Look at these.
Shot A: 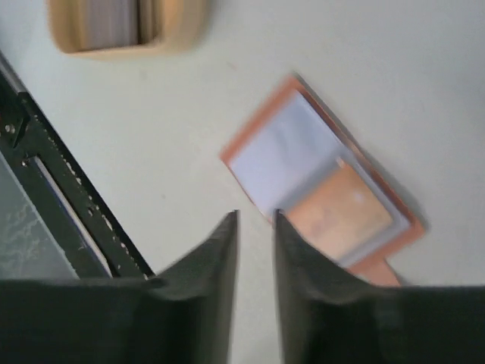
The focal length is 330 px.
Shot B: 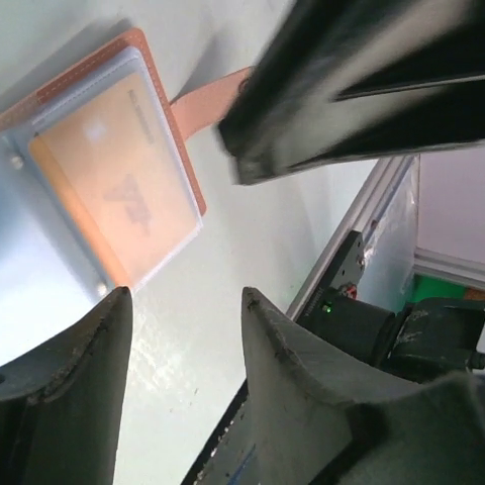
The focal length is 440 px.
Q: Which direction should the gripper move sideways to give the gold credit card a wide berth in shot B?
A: Right
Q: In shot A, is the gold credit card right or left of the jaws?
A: Right
